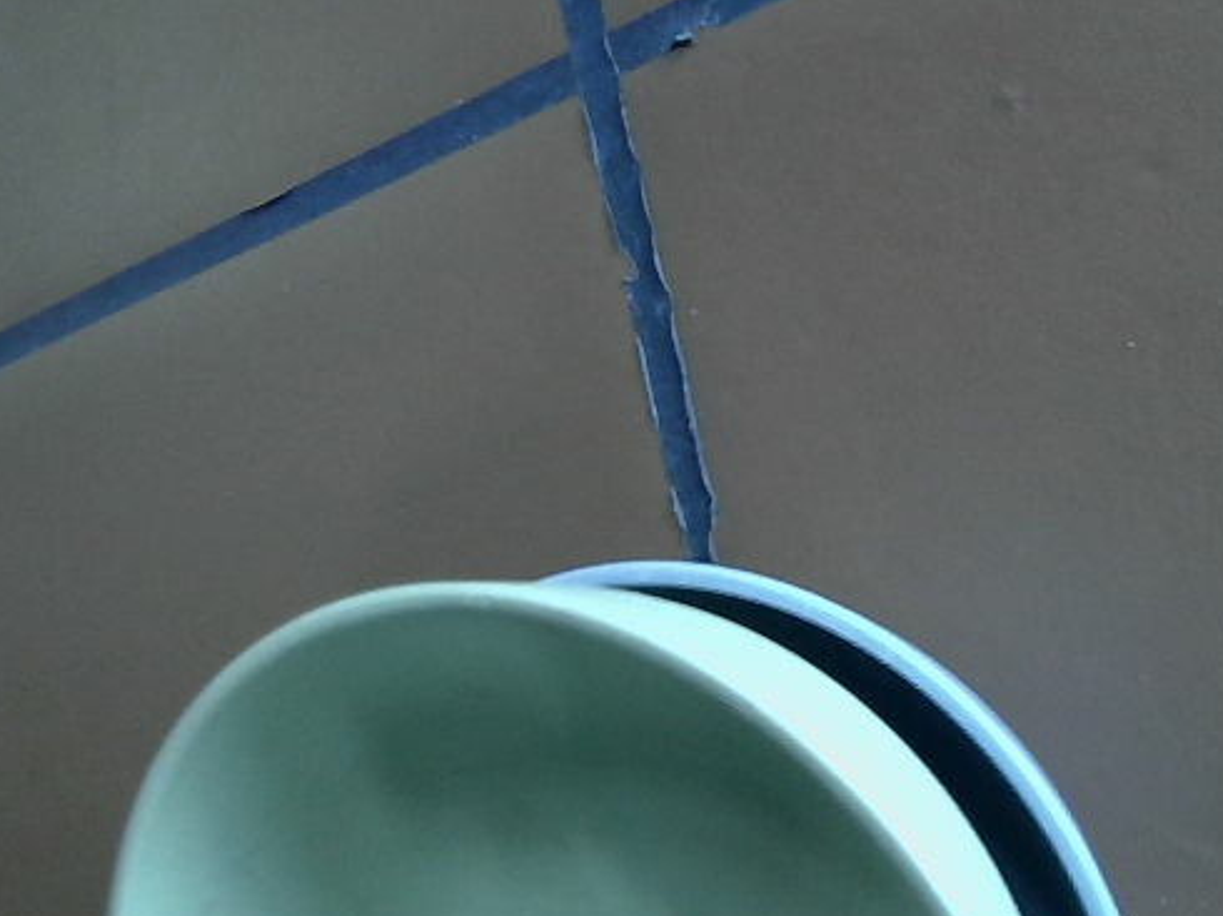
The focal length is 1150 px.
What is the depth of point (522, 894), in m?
0.191
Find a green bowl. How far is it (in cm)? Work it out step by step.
Position in the image: (477, 832)
Edges: (136, 807), (954, 807)
Size in pixels = 954 - 136 = 818 px
Physical size: about 12.8 cm
Distance from the camera = focal length * physical size / size in pixels = 1150 * 12.8 / 818 = 18.0 cm
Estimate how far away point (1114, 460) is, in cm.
20.1
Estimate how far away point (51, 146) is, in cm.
31.9
